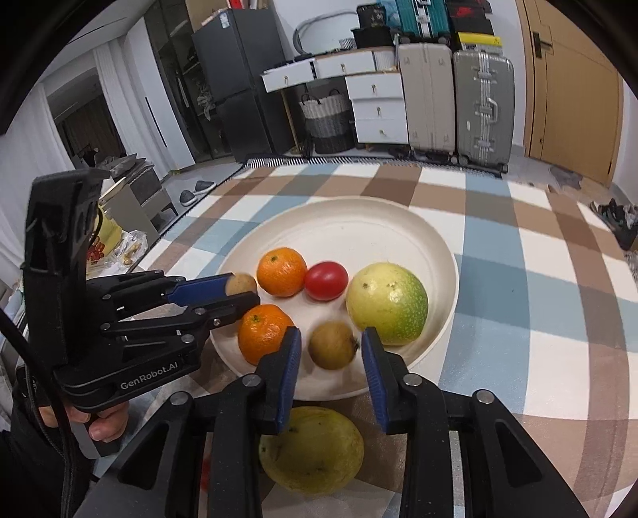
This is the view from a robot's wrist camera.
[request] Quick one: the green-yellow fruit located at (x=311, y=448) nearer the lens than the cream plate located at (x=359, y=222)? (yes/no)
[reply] Yes
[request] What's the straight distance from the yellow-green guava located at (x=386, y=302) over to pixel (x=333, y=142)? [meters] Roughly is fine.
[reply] 1.79 m
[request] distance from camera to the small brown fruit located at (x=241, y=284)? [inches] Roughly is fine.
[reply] 7 in
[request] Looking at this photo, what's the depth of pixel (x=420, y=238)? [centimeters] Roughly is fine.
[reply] 20 cm
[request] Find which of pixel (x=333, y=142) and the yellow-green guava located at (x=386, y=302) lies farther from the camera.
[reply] Pixel (x=333, y=142)
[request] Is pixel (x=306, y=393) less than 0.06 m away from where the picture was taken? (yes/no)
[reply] No
